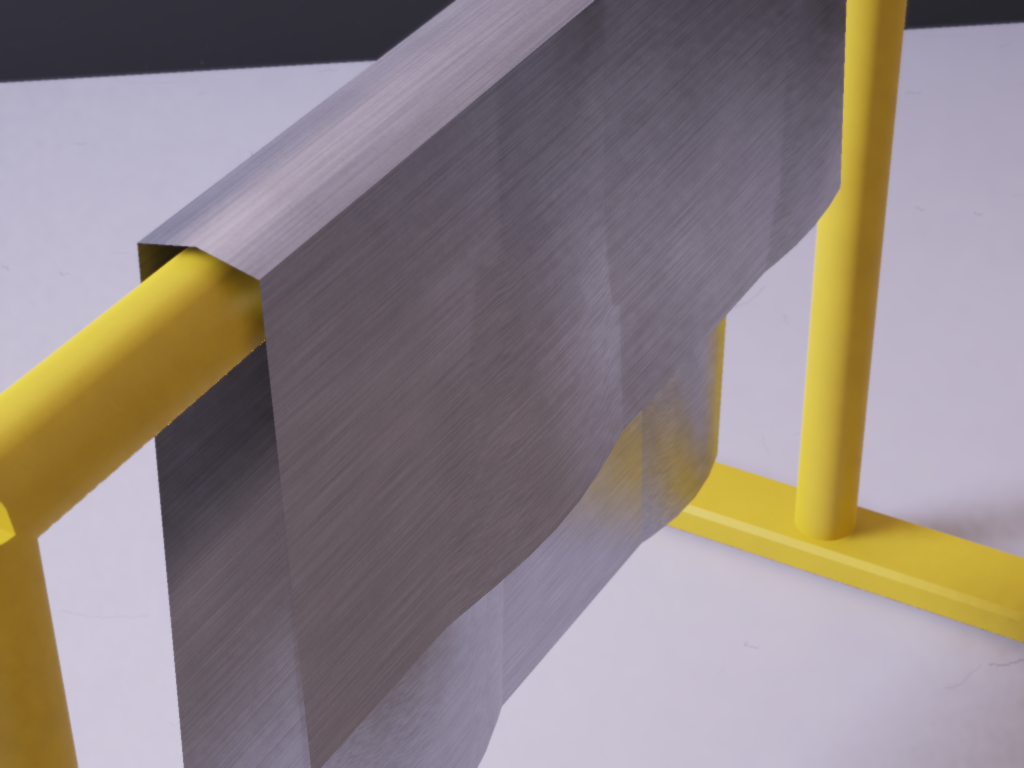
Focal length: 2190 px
Q1. distance camera the point at (521, 640)
A) 35.7 centimeters
B) 56.9 centimeters
A1. B

Q2. Depth to the point at (816, 51), please.
A) 219.1 centimeters
B) 109.1 centimeters
C) 54.4 centimeters
A2. C

Q3. How far away from the viewer does the point at (757, 484) sit?
A) 39.8 centimeters
B) 74.7 centimeters
C) 21.2 centimeters
D) 11.3 centimeters
A3. B

Q4. Camera distance of the point at (881, 340)?
A) 83.9 centimeters
B) 145.7 centimeters
A4. A

Q5. Measure the straight-line distance from the point at (816, 51) to the point at (757, 484).
A) 23.4 centimeters
B) 15.5 centimeters
A5. A

Q6. I'd like the distance from the camera to the point at (963, 646).
A) 99.3 centimeters
B) 69.7 centimeters
C) 141.5 centimeters
D) 48.9 centimeters
A6. B

Q7. How far does the point at (963, 646) sit from the point at (299, 218)?
A) 126.3 centimeters
B) 39.5 centimeters
C) 70.7 centimeters
A7. B

